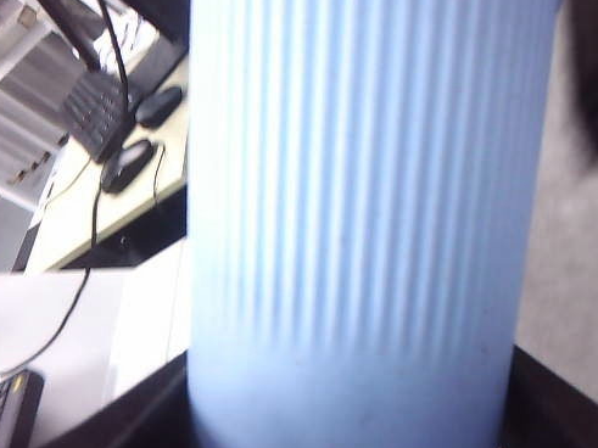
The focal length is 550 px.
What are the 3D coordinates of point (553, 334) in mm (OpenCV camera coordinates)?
(159, 69, 334)

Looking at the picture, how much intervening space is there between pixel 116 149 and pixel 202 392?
0.97 m

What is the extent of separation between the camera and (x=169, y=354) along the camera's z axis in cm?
59.4

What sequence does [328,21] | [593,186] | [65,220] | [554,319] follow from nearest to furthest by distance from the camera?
[328,21]
[554,319]
[593,186]
[65,220]

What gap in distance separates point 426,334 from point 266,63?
0.137 feet

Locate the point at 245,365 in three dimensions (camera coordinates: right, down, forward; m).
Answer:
(-0.008, 0.020, 0.079)

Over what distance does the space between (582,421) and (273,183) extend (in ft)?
0.18

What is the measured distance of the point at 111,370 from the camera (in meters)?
0.66

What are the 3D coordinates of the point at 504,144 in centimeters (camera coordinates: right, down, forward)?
(2.8, -1.1, 7.4)

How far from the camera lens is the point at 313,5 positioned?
0.07 metres

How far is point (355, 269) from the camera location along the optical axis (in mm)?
72

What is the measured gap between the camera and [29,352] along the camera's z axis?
0.66 meters

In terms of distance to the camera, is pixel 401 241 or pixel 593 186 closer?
pixel 401 241

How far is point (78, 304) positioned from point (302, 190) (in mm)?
697

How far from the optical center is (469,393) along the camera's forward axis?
0.263ft

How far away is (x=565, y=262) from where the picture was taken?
0.35m

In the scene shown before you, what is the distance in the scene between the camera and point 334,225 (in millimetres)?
71

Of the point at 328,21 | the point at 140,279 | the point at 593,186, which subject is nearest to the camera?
the point at 328,21

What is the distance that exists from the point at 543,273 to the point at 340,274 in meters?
0.33

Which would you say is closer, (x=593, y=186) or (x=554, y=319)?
(x=554, y=319)

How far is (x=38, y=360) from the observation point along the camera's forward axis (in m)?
0.65

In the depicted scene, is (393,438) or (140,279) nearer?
(393,438)
